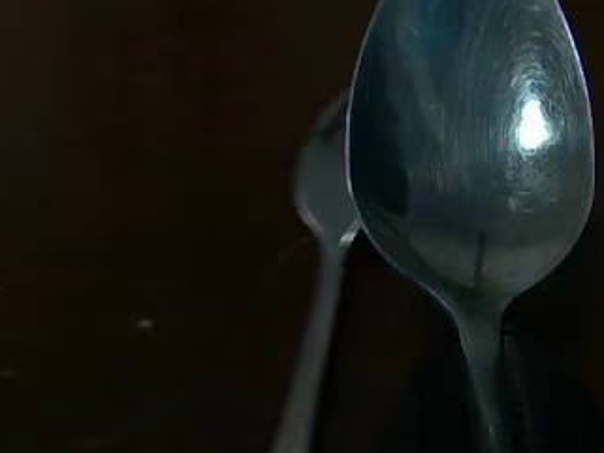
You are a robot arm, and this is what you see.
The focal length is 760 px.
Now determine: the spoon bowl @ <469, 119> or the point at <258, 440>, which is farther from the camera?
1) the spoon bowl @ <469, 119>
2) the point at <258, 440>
2)
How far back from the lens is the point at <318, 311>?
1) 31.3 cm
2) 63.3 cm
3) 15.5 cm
3)
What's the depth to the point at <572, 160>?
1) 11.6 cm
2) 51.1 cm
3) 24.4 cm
1)
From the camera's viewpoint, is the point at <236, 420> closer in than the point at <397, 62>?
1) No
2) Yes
1)
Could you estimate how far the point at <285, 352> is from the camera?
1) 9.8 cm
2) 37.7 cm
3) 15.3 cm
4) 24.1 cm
3)
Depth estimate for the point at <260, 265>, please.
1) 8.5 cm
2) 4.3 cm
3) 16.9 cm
3)
